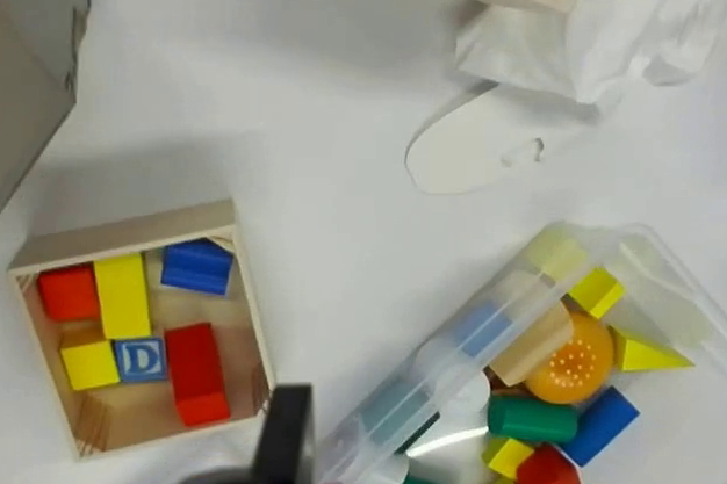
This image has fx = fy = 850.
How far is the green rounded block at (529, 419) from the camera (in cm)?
63.3
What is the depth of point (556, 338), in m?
0.60
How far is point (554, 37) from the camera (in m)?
0.49
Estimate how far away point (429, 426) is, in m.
0.62
